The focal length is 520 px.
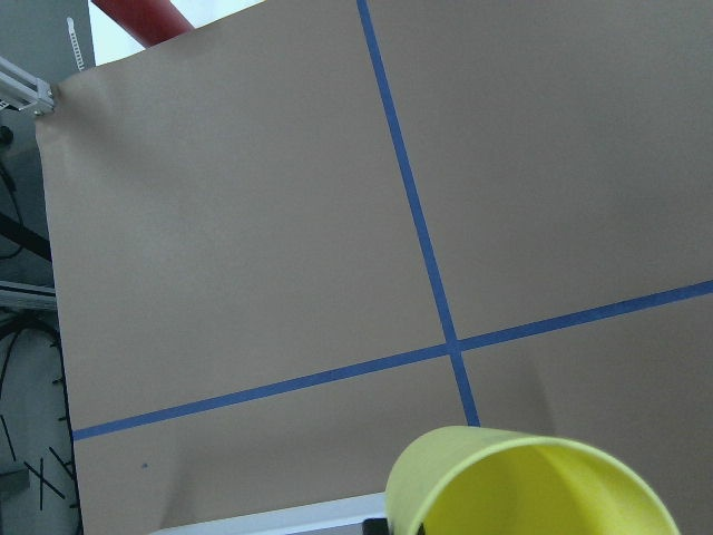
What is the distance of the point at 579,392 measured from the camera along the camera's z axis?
420mm

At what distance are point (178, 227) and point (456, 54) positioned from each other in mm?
323

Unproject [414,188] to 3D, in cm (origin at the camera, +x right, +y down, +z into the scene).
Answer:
(5.4, -7.5, 47.9)

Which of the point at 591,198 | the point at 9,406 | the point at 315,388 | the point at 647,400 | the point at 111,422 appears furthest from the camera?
the point at 9,406

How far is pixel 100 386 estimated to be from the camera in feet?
1.736

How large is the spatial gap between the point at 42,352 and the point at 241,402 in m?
1.203

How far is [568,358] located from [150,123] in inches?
18.88

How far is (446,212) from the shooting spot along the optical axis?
1.538 ft

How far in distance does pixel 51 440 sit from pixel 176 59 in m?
1.224

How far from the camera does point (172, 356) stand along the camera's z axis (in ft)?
1.688

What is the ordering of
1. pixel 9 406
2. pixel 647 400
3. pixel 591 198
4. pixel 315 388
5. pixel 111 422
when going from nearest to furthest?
pixel 647 400
pixel 591 198
pixel 315 388
pixel 111 422
pixel 9 406

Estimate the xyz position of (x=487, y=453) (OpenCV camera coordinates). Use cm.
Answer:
(4.6, 6.5, 18.4)

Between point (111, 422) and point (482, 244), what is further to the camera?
point (111, 422)

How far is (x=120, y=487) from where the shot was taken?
1.663ft

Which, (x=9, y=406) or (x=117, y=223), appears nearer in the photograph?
(x=117, y=223)

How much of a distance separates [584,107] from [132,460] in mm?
536

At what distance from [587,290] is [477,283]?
89mm

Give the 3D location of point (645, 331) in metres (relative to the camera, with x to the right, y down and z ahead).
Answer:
(0.231, 0.049, 0.415)

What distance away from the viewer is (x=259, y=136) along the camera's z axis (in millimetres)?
527

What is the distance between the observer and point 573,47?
46.3 cm

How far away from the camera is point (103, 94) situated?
22.99 inches

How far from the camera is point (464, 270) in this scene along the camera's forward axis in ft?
1.501

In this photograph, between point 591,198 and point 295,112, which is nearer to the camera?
point 591,198
